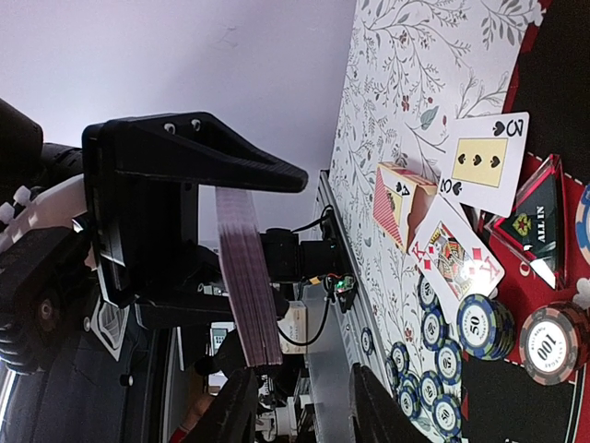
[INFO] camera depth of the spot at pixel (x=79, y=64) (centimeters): 45.9
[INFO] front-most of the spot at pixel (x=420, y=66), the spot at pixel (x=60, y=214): spot at pixel (x=60, y=214)
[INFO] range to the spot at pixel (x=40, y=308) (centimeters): 7.5
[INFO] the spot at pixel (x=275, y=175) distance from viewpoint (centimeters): 12.2
